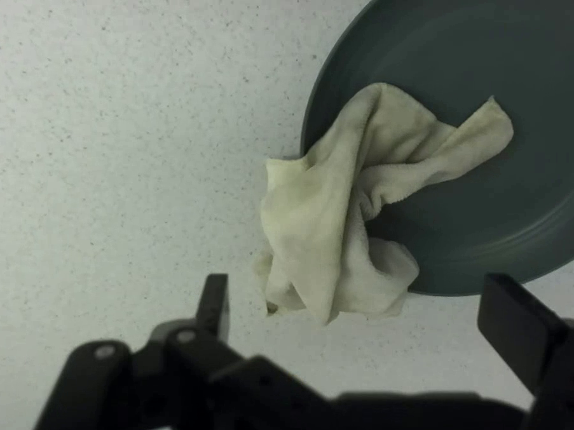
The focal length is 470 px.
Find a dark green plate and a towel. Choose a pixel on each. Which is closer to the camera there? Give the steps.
Dark green plate: at (565, 114), depth ~ 32.9 cm
Towel: at (321, 223), depth ~ 29.0 cm
Depths: 29.0 < 32.9
Answer: towel
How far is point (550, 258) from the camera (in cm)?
36.4
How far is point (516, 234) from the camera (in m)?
0.37
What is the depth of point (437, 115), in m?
0.33
